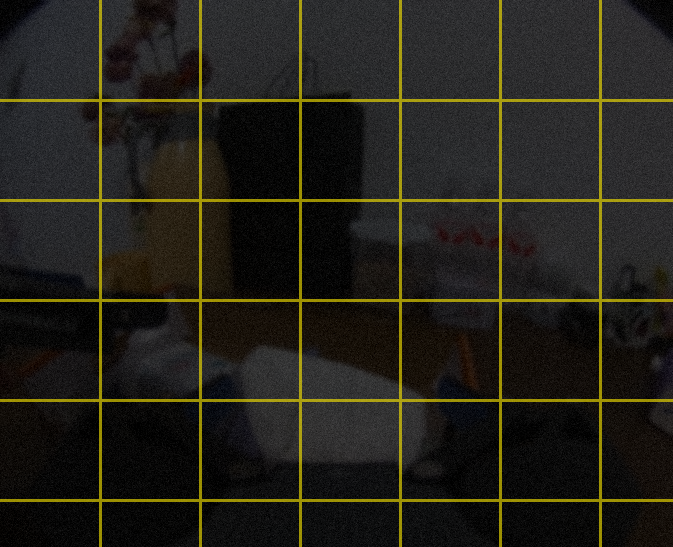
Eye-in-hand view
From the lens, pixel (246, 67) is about 49.2 cm away.
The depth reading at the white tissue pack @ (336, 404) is 16.4 cm.
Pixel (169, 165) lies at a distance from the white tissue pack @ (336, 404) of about 38.1 cm.
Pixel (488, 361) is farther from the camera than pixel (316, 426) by 20.4 cm.
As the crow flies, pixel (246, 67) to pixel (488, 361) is 69.1 cm.
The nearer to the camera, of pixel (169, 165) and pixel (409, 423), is pixel (409, 423).
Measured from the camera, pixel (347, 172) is 42.7 cm away.
